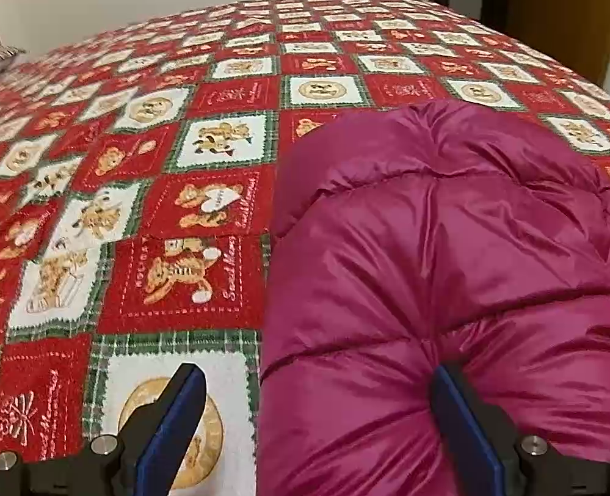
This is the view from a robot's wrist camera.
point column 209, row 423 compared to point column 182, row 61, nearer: point column 209, row 423
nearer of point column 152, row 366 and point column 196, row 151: point column 152, row 366
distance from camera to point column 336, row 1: 0.915 metres
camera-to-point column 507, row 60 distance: 0.502 metres
